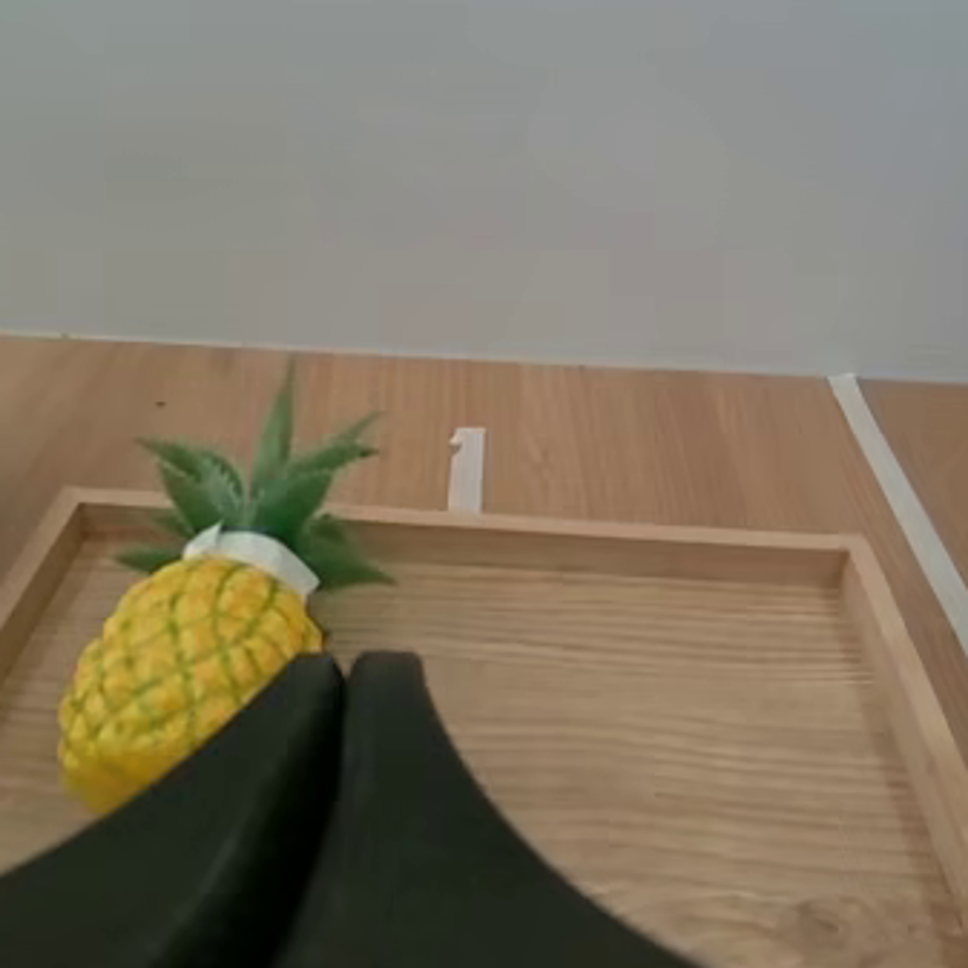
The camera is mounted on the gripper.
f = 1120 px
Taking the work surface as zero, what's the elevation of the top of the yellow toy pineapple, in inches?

3

